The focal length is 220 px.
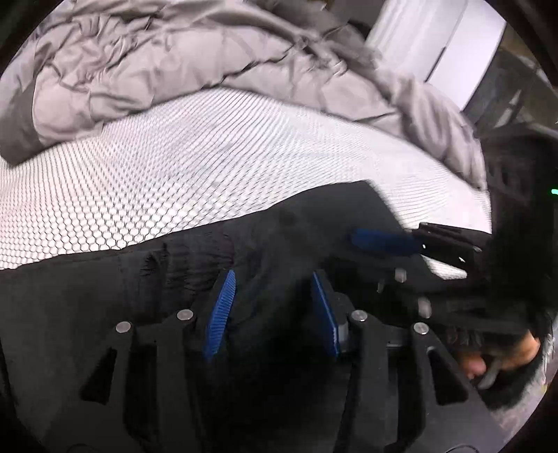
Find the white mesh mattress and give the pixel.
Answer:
(174,167)

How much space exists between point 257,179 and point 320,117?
269 mm

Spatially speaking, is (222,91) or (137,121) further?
(222,91)

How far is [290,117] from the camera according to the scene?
1.221 ft

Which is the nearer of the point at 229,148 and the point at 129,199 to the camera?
the point at 129,199

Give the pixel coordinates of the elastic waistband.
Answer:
(181, 265)

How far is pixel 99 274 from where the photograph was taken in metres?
0.112

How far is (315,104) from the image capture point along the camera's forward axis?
418 mm

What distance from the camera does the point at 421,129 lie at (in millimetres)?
486

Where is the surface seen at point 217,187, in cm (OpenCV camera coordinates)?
(-6.0, -3.6, 22.3)

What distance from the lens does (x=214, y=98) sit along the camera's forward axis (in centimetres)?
34.3

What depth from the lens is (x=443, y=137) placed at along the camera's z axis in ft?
1.564

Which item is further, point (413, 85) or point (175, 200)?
point (413, 85)

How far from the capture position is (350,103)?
1.433ft

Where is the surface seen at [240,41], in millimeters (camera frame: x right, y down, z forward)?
(-70, -373, 327)

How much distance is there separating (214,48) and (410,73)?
0.541 m

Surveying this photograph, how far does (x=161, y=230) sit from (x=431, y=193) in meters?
0.496

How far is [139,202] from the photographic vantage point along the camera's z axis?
0.183 metres

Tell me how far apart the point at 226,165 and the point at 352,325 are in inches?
8.81
